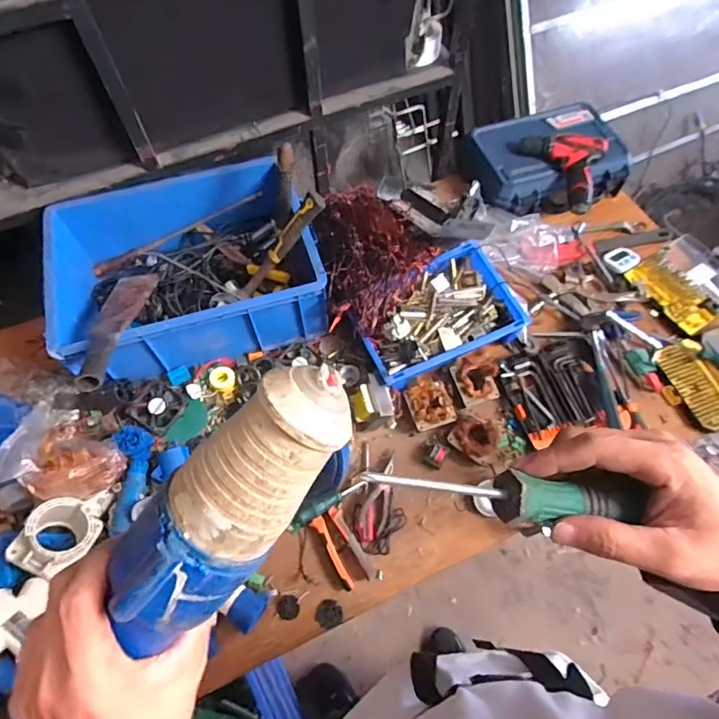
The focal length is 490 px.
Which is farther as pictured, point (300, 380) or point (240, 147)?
point (240, 147)

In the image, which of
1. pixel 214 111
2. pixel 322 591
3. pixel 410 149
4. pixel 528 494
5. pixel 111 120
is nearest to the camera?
pixel 528 494

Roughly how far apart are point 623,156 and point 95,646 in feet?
4.477

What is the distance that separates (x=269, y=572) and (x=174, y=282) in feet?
1.936

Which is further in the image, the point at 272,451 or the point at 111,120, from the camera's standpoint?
the point at 111,120

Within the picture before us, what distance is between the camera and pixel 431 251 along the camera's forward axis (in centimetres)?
99.0

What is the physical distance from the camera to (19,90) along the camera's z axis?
0.856 meters

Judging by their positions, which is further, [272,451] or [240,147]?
[240,147]

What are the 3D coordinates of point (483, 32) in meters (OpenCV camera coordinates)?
(0.466, -1.233, 1.839)

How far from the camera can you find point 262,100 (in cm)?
104.9

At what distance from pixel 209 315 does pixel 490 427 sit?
1.823 feet

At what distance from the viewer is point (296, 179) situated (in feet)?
4.795

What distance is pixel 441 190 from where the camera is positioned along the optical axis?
4.173 feet

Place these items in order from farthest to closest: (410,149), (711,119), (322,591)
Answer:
(711,119)
(410,149)
(322,591)

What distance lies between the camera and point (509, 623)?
144.0 cm

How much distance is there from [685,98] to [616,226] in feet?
4.908

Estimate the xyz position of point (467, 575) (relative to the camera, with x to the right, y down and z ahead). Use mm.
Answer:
(332, 663, 1495)

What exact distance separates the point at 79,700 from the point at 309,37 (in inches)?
41.64

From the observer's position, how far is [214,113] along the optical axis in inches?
40.88

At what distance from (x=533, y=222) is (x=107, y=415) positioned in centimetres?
100.6

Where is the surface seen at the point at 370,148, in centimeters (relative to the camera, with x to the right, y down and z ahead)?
(3.4, -67.5, 156.1)

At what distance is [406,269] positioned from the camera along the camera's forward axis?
0.949 m

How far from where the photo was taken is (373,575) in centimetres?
82.1
